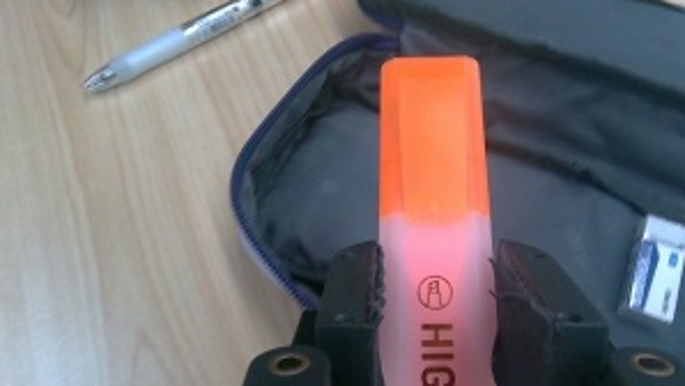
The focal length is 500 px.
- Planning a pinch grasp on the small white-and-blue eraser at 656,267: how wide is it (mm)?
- 18 mm
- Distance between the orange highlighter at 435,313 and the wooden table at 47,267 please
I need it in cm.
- 18.7 cm
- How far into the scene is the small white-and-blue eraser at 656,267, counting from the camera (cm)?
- 19.3 cm
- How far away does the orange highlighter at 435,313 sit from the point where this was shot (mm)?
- 89 mm
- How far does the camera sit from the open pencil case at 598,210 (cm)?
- 21.6 cm
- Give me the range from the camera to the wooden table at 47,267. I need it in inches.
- 8.0 in
